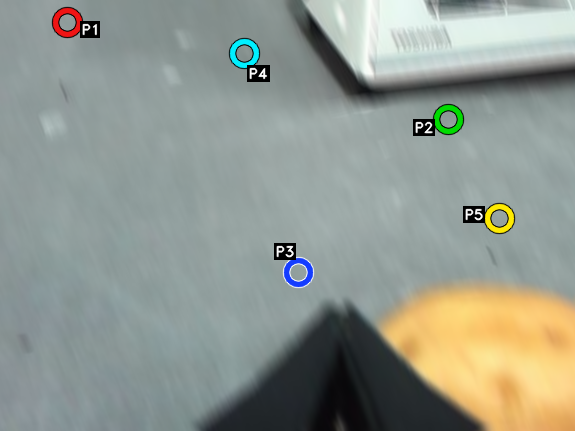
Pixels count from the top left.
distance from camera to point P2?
429 mm.
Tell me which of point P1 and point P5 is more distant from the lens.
Point P1.
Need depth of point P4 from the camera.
525 mm.
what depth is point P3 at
308 mm.
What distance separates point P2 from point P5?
114 mm.
